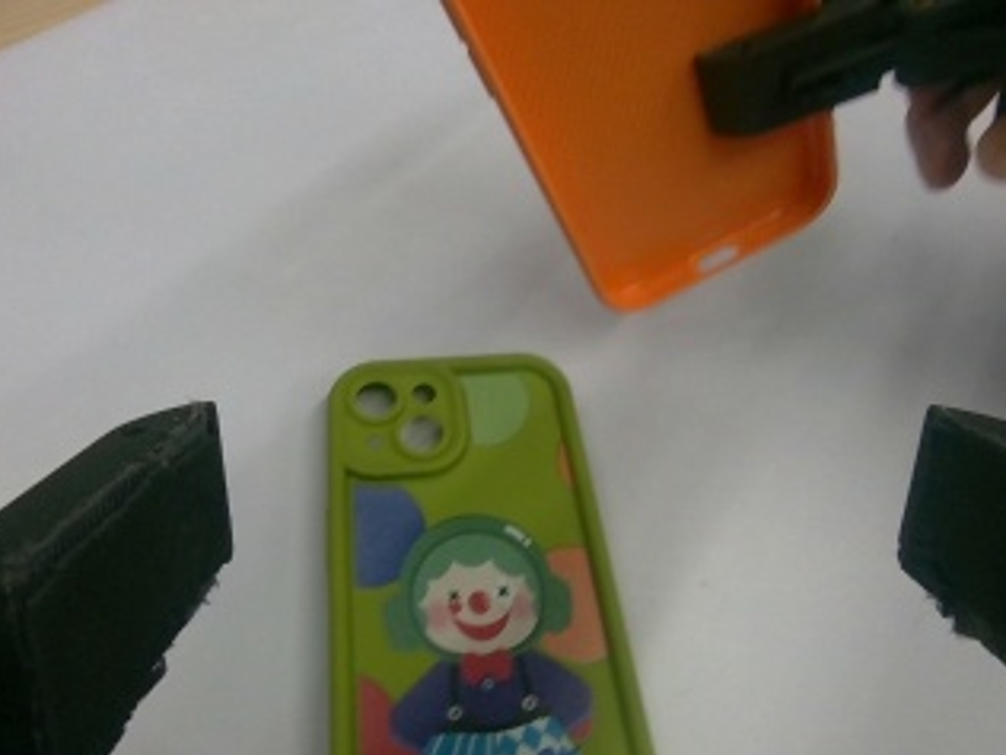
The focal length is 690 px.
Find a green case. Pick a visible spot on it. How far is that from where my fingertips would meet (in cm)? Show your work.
Where the fingertips would meet: at (565, 395), depth ≈ 11.2 cm
Green case: at (482, 667), depth ≈ 17.1 cm
Forward = object depth − fingertip depth = 17.1 − 11.2 = 5.9 cm
Right of the fingertips ≈ -1.5 cm
Down from the fingertips ≈ 6.9 cm
Total distance = √(forward² + right² + down²) = √(5.9² + (-1.5)² + 6.9²) = 9.2 cm
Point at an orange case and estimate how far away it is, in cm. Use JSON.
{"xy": [673, 199], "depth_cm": 19.1}
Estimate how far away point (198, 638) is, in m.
0.179
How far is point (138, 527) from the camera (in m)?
0.069
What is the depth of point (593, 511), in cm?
19.9
